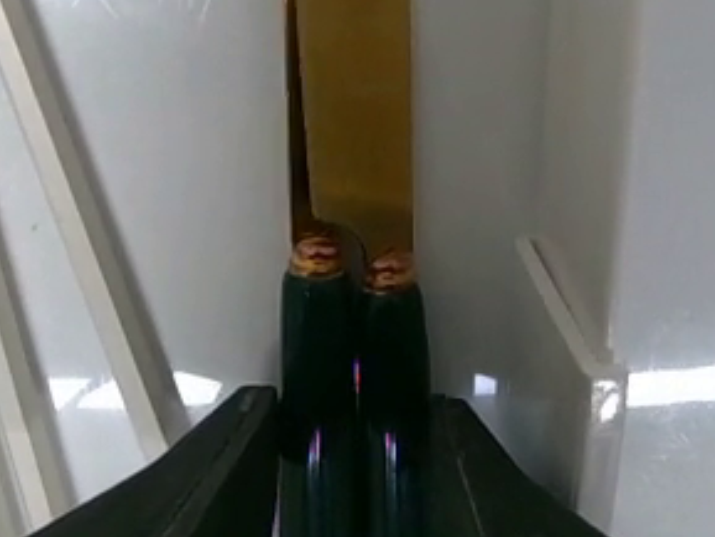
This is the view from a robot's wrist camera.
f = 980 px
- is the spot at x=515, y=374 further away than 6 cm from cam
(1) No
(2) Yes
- (2) Yes
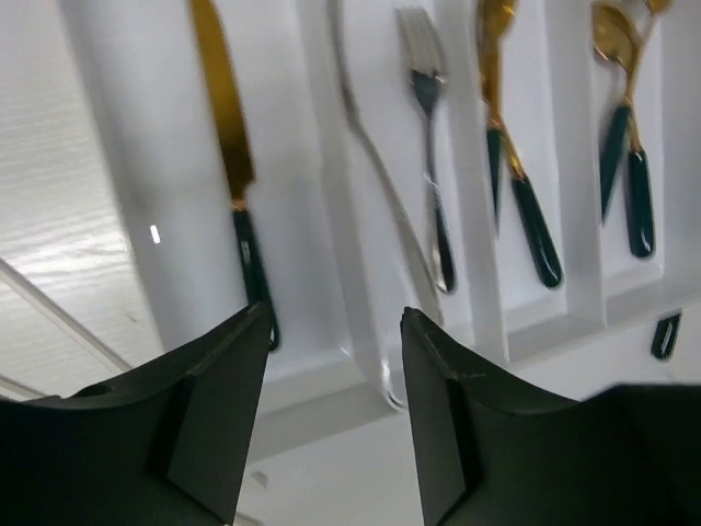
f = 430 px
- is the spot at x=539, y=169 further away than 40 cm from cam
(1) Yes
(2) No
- (2) No
